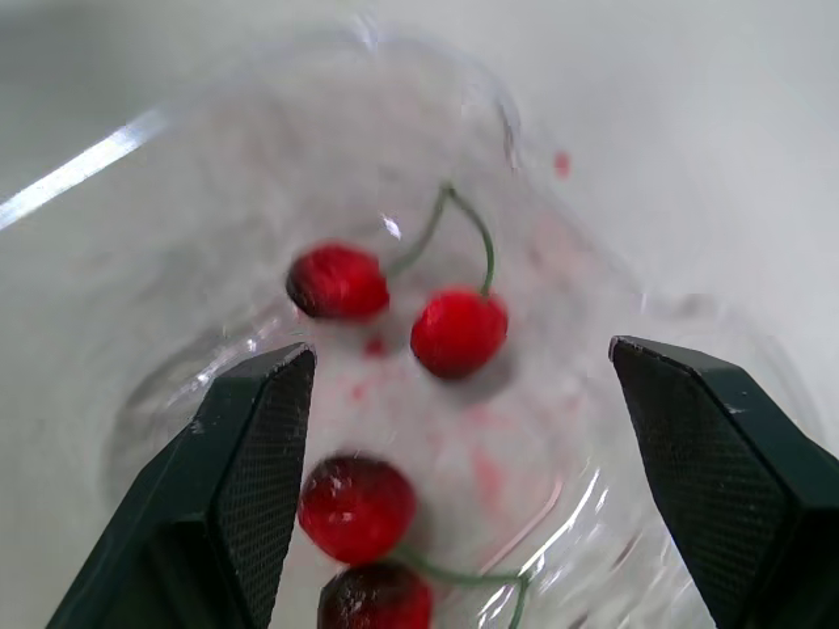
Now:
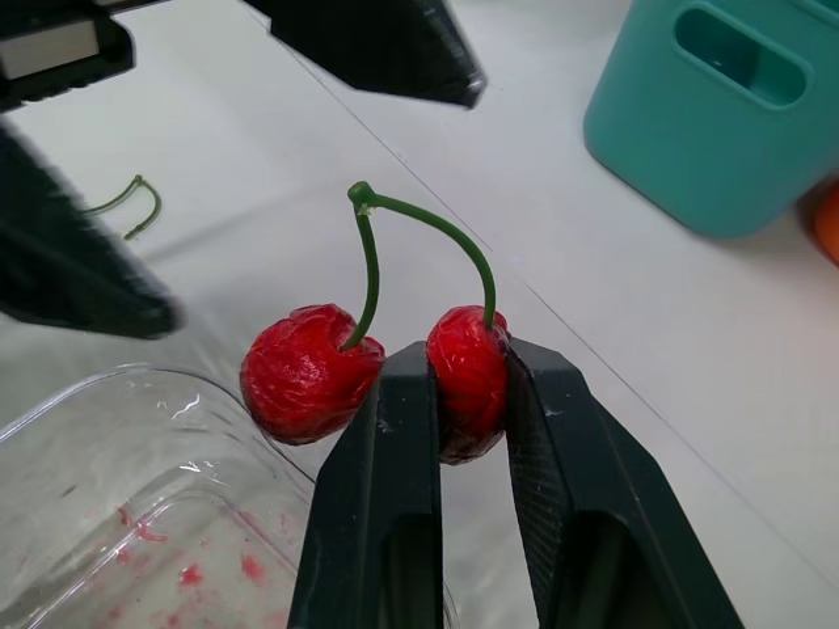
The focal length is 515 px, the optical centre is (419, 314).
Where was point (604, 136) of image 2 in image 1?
out of view
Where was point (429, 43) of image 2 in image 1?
moved
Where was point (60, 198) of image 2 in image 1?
on the gripper
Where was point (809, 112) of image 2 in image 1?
out of view
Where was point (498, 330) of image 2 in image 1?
on the gripper
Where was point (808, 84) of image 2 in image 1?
out of view
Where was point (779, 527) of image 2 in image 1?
out of view
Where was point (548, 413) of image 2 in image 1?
on the gripper
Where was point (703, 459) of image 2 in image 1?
out of view
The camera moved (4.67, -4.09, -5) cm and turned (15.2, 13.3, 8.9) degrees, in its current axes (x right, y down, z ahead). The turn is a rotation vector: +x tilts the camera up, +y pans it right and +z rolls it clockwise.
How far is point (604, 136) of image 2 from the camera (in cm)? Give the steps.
Same point in image 1: out of view, so can't triangulate
Depth by eye: about 35.6 cm
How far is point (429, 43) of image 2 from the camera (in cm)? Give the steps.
Same point in image 1: it moved, so can't triangulate
Depth by eye: about 9.3 cm
